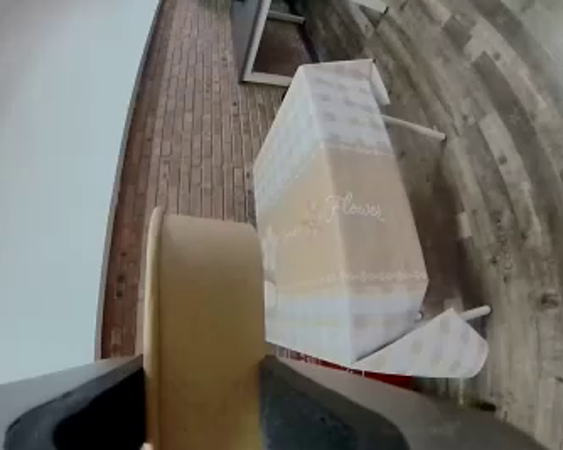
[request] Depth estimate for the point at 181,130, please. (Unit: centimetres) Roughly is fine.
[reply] Estimated at 142cm.
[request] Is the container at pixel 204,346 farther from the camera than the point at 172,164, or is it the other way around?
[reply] The point at 172,164.
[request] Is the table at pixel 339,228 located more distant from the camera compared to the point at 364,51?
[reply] no
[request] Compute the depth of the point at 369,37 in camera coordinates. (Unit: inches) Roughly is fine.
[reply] Roughly 61in from the viewpoint.
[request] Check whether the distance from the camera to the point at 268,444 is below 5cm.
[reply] no
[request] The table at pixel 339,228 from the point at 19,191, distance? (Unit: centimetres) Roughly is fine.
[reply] 143cm or so.
